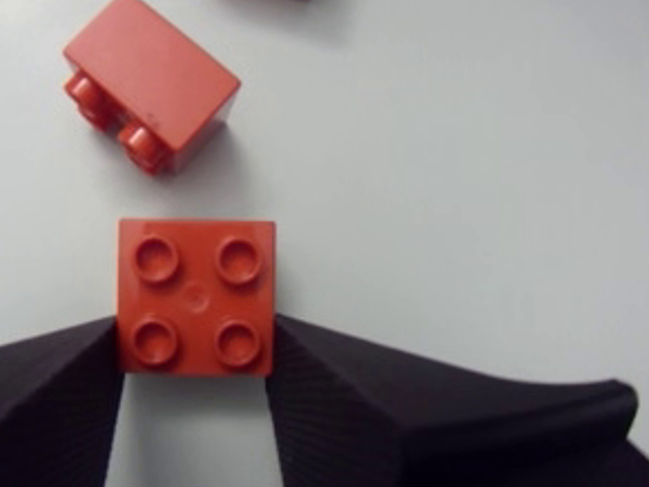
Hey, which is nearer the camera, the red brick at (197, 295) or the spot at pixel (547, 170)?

The red brick at (197, 295) is nearer the lens.

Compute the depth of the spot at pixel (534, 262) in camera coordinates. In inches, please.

The camera is 5.9 inches from the spot at pixel (534, 262).

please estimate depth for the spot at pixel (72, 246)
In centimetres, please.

Estimated at 11.1 centimetres.

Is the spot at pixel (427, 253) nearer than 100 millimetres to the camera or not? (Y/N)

N

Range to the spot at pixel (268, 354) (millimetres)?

103 millimetres, roughly.

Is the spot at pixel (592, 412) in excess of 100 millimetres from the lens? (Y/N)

N

